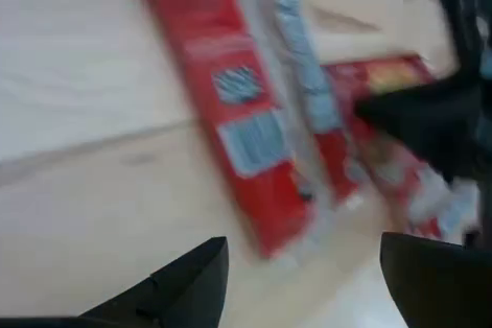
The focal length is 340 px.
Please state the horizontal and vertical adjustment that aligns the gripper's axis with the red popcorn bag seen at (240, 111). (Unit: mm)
26 millimetres to the left, then 35 millimetres up
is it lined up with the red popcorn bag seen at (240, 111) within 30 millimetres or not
No
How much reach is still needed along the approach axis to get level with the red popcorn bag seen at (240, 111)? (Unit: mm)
78 millimetres
